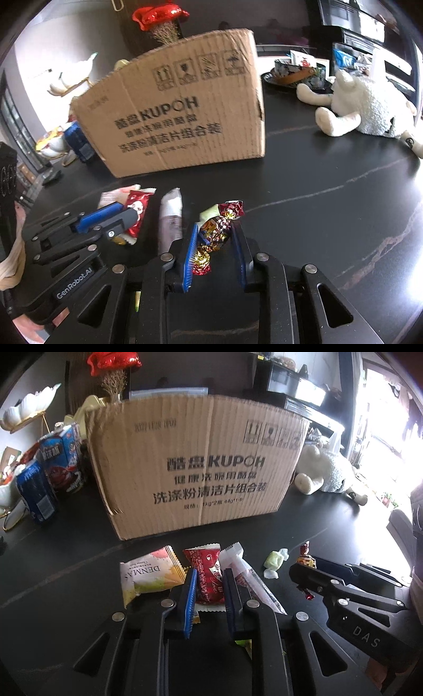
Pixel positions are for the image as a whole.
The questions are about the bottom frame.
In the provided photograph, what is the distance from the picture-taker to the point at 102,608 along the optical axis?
4.95 inches

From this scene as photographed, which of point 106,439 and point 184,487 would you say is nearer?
point 106,439

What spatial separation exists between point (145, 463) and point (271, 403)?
1.642 metres

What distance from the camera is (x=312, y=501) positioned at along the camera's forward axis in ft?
0.970

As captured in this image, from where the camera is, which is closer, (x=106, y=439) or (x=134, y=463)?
(x=106, y=439)

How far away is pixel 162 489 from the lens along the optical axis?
14.6 cm

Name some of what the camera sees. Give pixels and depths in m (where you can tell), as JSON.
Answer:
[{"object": "DENMA packet", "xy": [148, 577], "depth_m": 0.132}, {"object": "long clear packet", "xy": [248, 577]}, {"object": "large KUPOH cardboard box", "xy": [200, 468], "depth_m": 0.143}, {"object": "green candy", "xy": [273, 560], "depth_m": 0.174}, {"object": "red snack packet", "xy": [207, 574], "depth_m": 0.123}]

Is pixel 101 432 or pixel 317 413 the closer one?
pixel 101 432

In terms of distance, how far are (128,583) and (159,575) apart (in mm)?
29

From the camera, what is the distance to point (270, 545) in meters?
0.202

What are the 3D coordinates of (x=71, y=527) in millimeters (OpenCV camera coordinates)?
(-216, -6, 184)

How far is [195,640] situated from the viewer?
121 mm

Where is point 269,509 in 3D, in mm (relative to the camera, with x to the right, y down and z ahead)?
(88, -32, 229)

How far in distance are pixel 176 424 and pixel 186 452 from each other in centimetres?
2.7

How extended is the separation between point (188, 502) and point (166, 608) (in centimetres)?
11.9

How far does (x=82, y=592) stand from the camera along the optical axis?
0.428ft

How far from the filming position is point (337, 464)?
285 mm

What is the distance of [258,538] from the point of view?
8.23 inches
